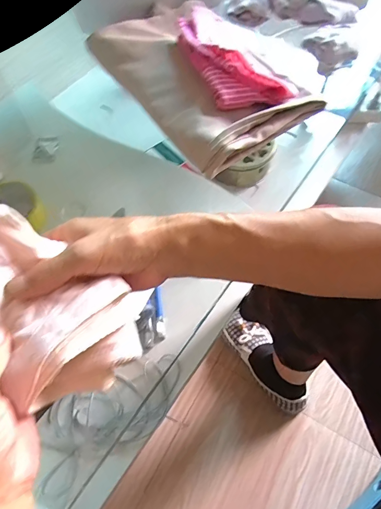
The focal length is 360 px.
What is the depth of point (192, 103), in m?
0.474
